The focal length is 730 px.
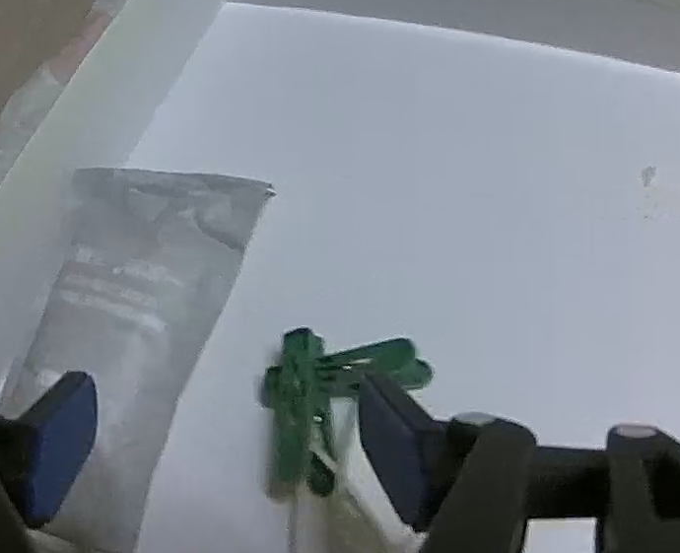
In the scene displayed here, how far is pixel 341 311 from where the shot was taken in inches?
10.29

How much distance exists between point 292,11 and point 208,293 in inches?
6.00

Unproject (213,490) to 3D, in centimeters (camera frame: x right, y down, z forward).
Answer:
(-4.1, 7.2, 23.7)

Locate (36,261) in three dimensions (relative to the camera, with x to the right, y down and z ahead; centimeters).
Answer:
(-11.9, -0.5, 27.4)

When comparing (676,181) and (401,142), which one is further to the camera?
(401,142)

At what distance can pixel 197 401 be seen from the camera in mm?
252

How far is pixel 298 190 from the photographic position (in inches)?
11.34

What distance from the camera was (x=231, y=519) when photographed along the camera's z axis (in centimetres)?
23.1

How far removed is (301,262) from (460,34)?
12.5cm

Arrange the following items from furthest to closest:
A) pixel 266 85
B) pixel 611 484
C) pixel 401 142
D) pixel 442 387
pixel 266 85, pixel 401 142, pixel 442 387, pixel 611 484

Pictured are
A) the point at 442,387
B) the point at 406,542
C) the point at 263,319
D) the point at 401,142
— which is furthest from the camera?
the point at 401,142

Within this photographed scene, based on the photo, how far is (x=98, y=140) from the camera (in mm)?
294

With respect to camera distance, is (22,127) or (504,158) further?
(22,127)

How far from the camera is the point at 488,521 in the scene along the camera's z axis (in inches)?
2.89

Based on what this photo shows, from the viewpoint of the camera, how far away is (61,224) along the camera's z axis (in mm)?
279

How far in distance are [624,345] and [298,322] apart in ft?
0.375

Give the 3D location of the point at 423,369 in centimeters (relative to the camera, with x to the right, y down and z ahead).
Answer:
(2.8, 3.0, 24.0)

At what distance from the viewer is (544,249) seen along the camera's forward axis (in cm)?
25.6

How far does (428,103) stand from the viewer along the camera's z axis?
0.294 metres

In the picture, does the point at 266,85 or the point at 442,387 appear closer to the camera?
the point at 442,387

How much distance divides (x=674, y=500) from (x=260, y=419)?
0.178 metres

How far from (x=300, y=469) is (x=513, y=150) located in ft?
0.470

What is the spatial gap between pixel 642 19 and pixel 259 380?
0.663 feet
